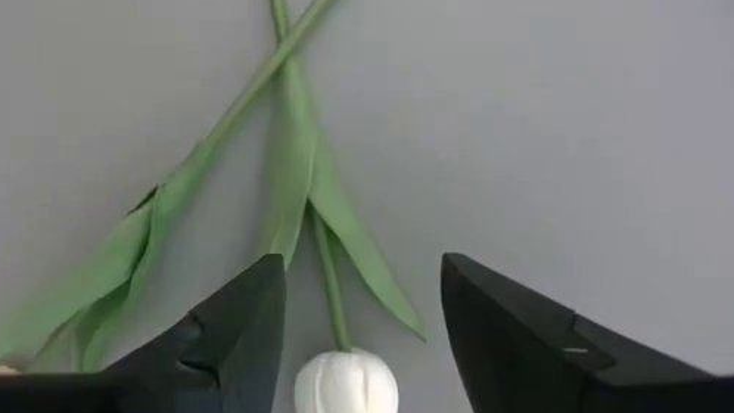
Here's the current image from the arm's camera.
> Along the gripper's own up/down axis, how far is the white tulip at (347, 398) from the gripper's pointing line?
down: 2.1in
> the depth at the white tulip at (347, 398)?
5.6in
> L/R offset to the white tulip at (347, 398) from the tips?
left: 0.1in
